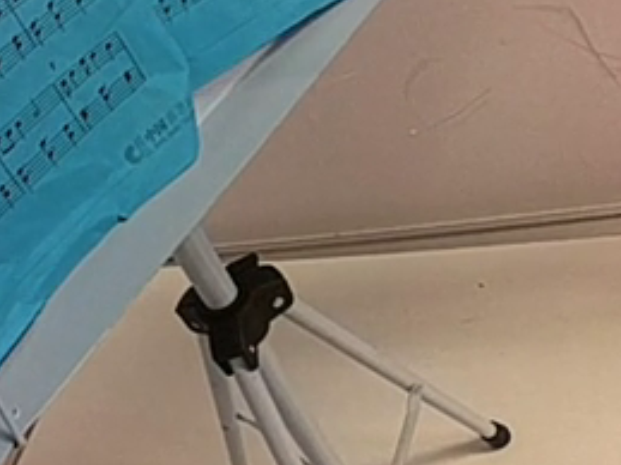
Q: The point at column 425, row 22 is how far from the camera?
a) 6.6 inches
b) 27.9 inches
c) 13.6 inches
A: b
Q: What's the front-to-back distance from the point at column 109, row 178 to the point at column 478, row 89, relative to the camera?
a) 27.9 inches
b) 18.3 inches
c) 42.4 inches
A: b
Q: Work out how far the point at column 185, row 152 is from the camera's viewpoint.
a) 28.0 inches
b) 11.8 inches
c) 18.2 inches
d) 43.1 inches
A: b
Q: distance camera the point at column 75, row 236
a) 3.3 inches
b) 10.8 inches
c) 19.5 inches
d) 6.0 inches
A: b
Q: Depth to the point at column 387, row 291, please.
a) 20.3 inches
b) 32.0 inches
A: b
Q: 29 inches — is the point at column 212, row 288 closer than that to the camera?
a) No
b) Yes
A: b
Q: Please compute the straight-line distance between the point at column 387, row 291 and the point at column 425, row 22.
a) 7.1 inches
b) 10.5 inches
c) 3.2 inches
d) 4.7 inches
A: b
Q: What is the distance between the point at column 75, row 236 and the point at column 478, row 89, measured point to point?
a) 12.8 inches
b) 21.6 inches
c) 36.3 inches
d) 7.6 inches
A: b
